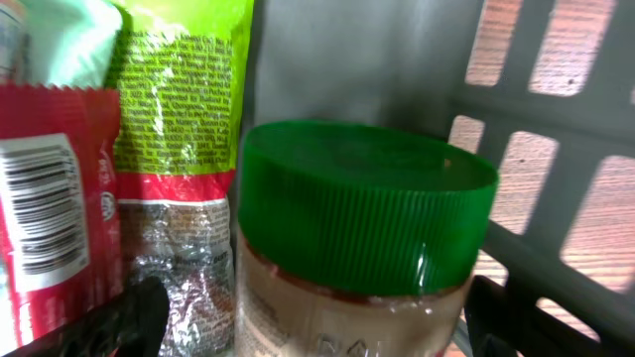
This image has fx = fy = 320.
(1) How far should the fingers shift up or down, in the wrist frame, to be in line with the pale mint-green plastic packet located at <73, 26>?
1. down by 0.072 meters
2. up by 0.072 meters
Solution: 2
(2) tool tip to the green ribbed round lid located at <367, 197>, distance please
1. 0.012 meters
2. 0.024 meters
3. 0.048 meters
4. 0.095 meters
Solution: 3
(3) How far left/right must the TCP travel to sit in line with the pale mint-green plastic packet located at <73, 26>?
1. left by 0.055 meters
2. right by 0.055 meters
Solution: 1
